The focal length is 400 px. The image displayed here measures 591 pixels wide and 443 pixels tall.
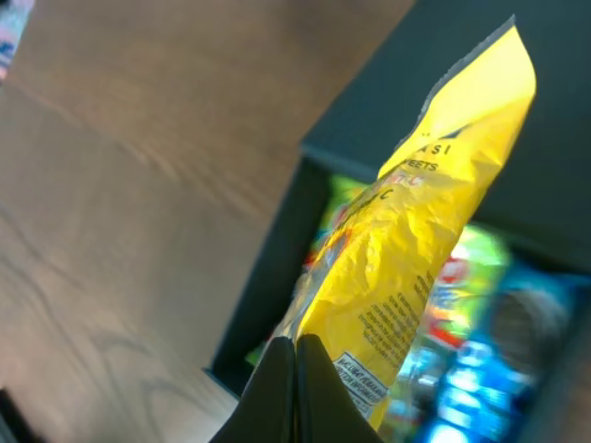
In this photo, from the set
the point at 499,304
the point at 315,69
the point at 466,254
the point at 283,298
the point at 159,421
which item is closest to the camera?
the point at 499,304

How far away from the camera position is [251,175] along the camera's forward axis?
1.316ft

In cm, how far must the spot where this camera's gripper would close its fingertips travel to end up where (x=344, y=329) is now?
1.8

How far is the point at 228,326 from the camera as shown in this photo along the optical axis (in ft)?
0.948

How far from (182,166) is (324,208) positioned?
205 millimetres

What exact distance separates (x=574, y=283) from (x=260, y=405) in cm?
22.9

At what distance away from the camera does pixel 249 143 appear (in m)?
0.409

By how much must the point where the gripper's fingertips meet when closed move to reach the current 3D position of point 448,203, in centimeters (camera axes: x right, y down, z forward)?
(4.6, -4.0, 2.2)

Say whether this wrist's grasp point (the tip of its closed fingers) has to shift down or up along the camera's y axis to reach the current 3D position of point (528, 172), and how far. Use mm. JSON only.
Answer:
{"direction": "up", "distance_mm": 62}

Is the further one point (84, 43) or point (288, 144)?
point (84, 43)

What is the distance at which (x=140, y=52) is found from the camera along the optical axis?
518 mm

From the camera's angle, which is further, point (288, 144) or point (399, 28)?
point (288, 144)

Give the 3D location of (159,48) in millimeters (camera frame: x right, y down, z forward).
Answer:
(-173, -219, 500)

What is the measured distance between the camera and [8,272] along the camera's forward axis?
60.0 centimetres

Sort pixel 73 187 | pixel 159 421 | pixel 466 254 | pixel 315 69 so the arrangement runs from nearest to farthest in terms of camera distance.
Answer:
pixel 466 254
pixel 315 69
pixel 159 421
pixel 73 187

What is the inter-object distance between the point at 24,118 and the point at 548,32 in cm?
72.5

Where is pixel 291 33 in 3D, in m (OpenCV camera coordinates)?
(-0.004, -0.190, 0.402)

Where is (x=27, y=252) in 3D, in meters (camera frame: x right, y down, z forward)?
(-0.397, 0.046, 0.581)

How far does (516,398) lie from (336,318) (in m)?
0.191

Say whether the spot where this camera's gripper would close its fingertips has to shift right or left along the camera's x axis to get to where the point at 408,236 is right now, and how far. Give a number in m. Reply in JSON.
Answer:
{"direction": "right", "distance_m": 0.033}

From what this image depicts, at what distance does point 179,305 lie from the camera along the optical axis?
423 millimetres

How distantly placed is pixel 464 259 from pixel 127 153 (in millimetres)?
414

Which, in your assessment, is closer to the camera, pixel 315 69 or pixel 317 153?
pixel 317 153

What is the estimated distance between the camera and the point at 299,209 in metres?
0.300

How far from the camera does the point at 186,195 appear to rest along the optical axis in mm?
440

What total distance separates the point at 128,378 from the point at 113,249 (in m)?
0.153

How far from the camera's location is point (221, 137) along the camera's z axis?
0.428 metres
